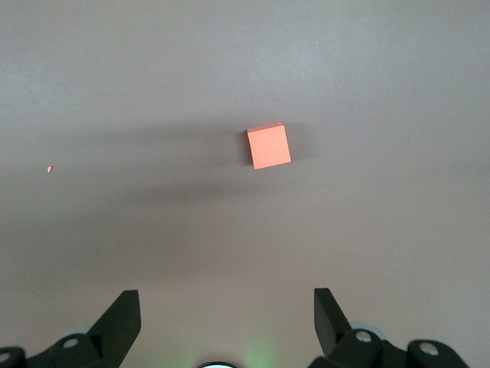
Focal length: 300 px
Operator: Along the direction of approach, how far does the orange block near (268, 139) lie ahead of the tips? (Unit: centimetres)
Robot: 31
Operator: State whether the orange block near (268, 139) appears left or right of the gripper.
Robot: right
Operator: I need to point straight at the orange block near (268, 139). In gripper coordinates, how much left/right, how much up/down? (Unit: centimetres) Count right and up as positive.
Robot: [5, 9]
